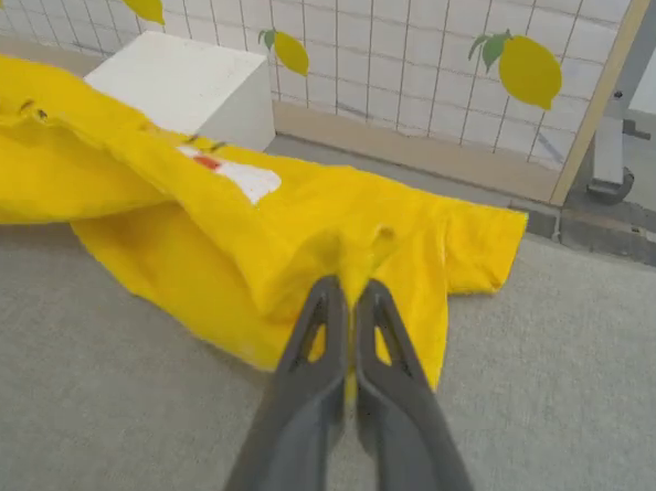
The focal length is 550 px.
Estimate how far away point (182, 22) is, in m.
0.833
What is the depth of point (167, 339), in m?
0.234
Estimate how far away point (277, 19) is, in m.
0.762
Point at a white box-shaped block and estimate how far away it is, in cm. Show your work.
Pixel: (190, 82)
Endpoints: (99, 65), (271, 105)
Size in pixels = √((271 − 99)² + (105 − 65)²) = 177 px
Actual size ≈ 25.9 cm
Depth = focal length × actual size / size in pixels = 550 × 25.9 / 177 = 80.5 cm
